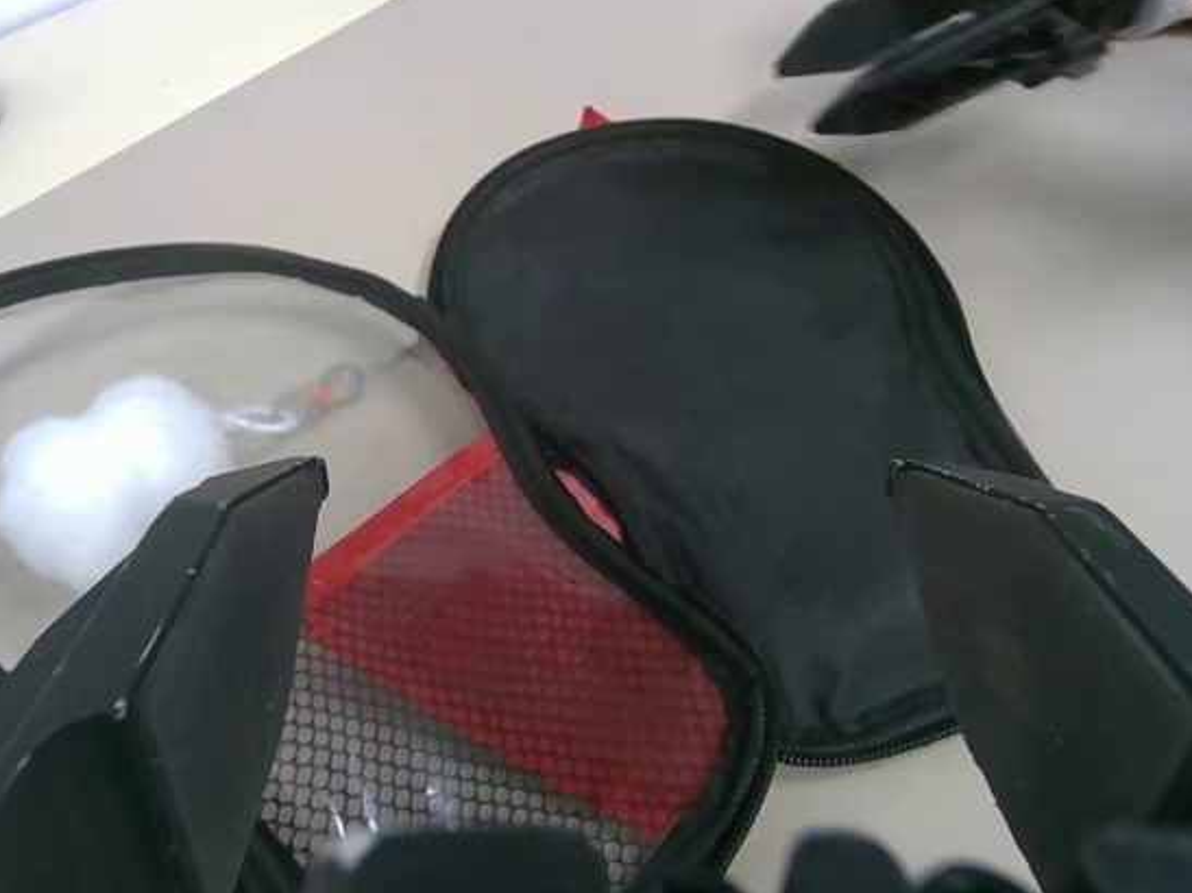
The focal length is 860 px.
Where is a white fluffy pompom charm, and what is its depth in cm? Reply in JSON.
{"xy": [88, 484], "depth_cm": 22.1}
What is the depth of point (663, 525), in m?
0.237
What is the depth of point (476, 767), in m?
0.191
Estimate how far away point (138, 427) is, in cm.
23.5
